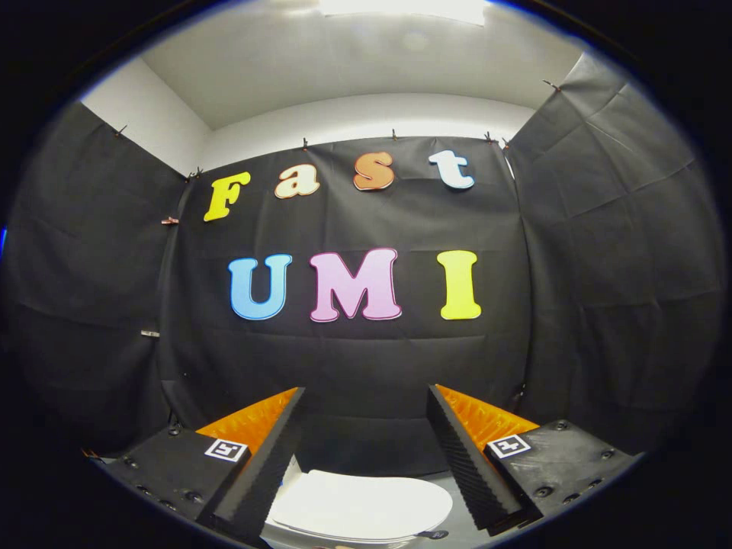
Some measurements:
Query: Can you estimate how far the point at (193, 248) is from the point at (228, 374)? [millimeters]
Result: around 791 mm
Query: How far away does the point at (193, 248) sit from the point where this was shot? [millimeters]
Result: around 1144 mm
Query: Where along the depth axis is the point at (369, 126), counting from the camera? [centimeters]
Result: around 180.5 cm
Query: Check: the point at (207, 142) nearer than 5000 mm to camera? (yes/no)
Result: yes
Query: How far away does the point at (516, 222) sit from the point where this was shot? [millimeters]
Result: around 928 mm
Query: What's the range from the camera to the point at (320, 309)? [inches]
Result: around 36.6 in
